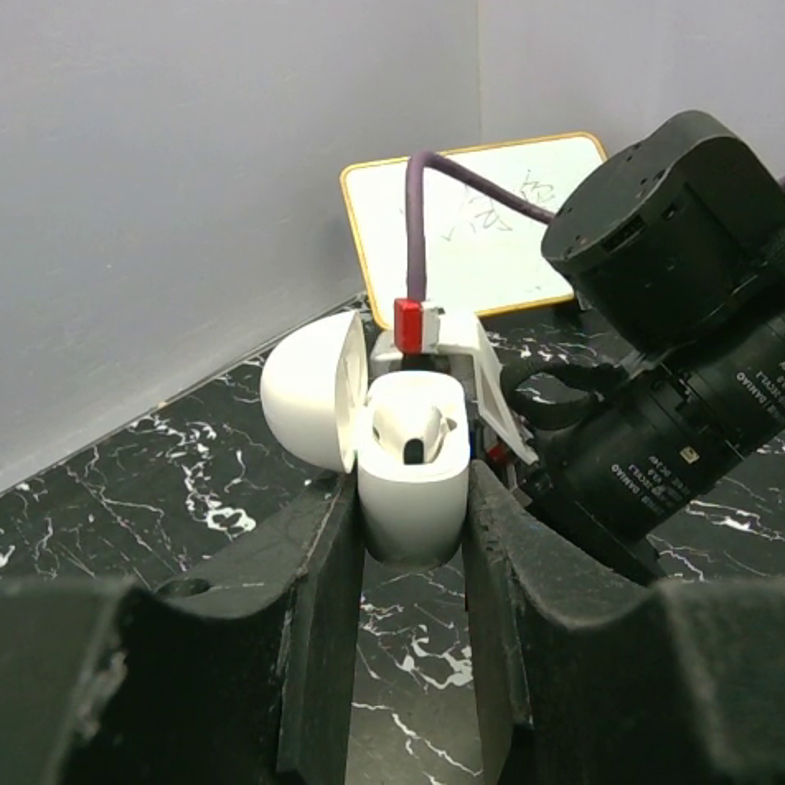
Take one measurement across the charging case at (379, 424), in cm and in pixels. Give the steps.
Real span: about 4.8 cm
Endpoints: (300, 329), (462, 525)
Span in the image = sqrt((462 - 300)^2 + (525 - 329)^2) = 254 px
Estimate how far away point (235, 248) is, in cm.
65.4
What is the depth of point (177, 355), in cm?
63.7
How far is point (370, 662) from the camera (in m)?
0.36
